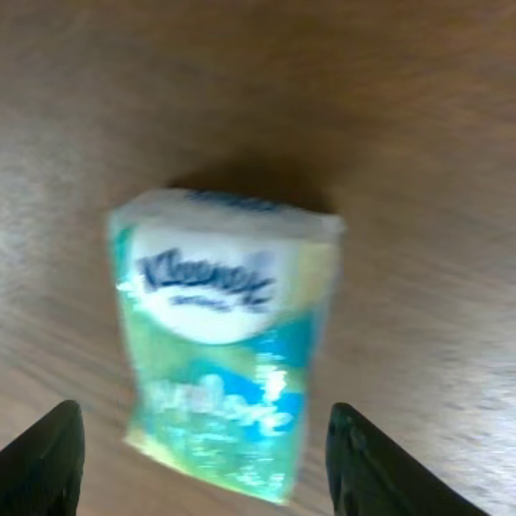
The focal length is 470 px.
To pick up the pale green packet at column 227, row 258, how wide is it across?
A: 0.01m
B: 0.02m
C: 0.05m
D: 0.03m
C
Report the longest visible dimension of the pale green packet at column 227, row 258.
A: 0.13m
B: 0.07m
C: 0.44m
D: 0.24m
B
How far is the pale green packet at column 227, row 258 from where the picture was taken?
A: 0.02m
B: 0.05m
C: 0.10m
C
